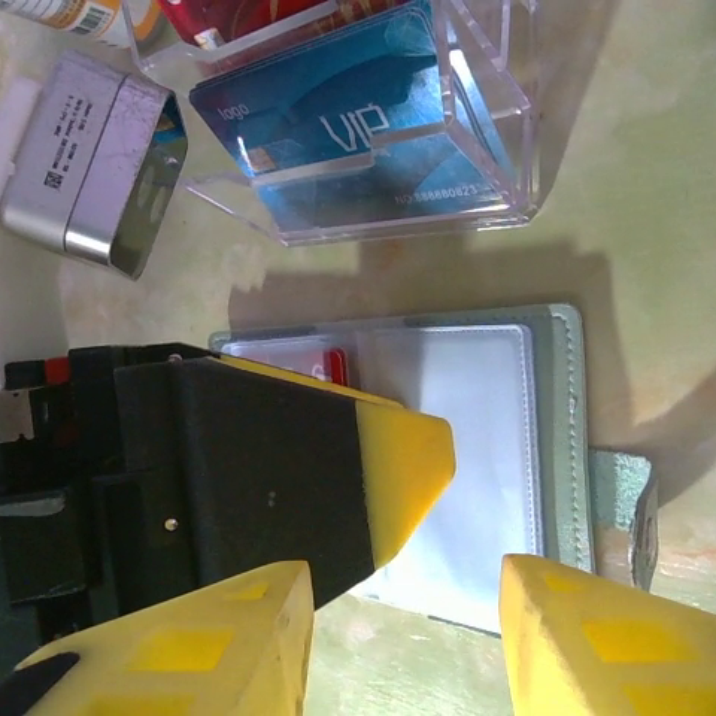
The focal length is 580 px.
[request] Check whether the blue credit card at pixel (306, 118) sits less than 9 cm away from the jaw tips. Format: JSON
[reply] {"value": false}
